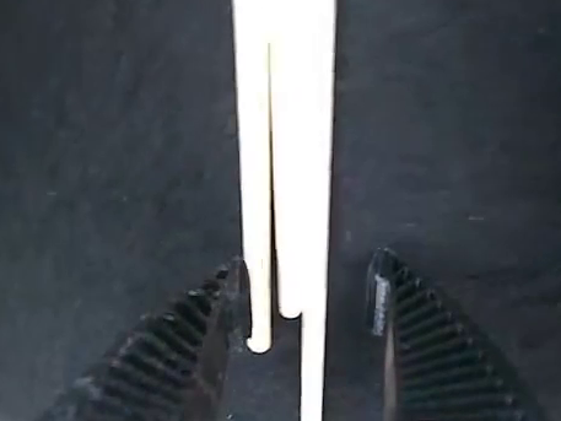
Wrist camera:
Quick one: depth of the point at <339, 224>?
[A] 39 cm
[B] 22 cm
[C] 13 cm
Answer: C
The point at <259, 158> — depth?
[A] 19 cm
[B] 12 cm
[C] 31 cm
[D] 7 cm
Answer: B
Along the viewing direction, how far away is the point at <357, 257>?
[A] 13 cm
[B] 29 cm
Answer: A
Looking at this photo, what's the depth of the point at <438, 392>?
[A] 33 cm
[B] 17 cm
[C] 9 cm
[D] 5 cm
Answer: C
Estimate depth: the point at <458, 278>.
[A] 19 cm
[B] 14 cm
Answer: B
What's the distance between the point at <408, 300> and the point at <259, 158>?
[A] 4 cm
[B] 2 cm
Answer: A
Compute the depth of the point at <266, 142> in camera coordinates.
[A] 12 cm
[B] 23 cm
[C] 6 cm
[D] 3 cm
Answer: A
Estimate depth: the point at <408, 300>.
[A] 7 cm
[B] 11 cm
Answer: B
